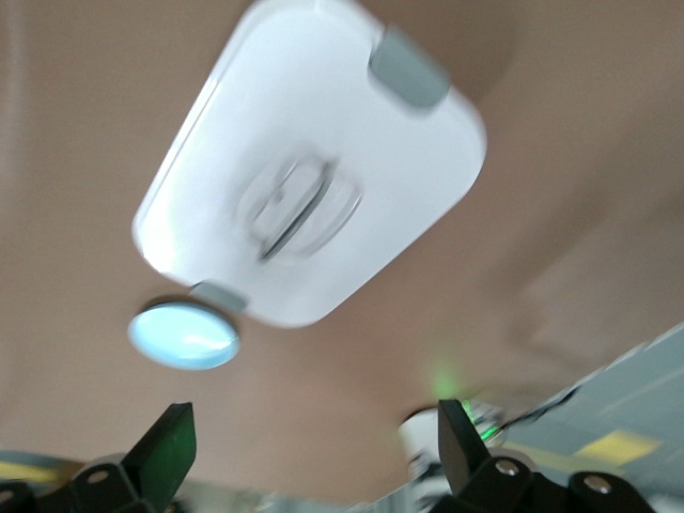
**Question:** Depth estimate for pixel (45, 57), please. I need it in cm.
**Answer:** Around 44.8 centimeters.

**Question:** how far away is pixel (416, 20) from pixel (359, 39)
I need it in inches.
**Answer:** Around 6.8 inches.

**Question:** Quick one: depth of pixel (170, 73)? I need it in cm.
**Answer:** Around 45.9 centimeters.

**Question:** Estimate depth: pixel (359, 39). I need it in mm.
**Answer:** Around 296 millimeters.

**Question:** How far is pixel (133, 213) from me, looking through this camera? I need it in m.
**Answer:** Around 0.585 meters.

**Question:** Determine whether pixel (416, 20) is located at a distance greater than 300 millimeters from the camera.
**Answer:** Yes.

